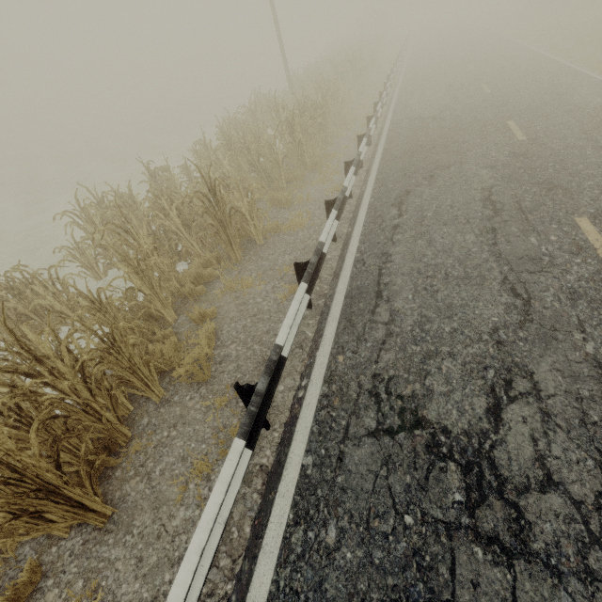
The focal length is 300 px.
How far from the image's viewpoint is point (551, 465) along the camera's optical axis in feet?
8.41

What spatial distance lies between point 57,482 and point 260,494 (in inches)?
69.3

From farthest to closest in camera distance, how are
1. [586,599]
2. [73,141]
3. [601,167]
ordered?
1. [73,141]
2. [601,167]
3. [586,599]

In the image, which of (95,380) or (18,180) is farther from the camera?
(18,180)

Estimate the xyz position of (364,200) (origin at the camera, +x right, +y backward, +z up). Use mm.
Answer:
(1497, -7098, 2362)

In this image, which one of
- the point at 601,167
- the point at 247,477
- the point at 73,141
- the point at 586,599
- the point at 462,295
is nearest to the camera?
the point at 586,599

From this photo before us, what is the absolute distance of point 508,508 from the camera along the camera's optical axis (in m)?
2.42

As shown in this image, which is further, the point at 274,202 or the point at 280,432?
the point at 274,202

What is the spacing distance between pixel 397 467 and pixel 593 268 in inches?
153

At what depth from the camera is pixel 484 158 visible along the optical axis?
24.1ft

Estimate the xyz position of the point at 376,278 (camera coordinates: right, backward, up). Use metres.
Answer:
(1.23, -4.89, 0.36)

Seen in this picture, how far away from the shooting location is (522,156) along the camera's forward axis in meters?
7.01

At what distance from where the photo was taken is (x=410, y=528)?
8.08ft

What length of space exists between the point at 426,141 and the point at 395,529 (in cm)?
986

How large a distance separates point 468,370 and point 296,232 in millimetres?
4656

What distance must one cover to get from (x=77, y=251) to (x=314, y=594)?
7636 mm

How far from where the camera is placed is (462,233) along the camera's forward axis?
5.27 meters

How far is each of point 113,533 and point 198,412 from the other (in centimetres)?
137

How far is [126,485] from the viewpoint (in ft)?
11.0

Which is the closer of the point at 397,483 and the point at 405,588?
the point at 405,588

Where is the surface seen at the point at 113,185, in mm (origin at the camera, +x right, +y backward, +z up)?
(-9264, -14859, 5688)
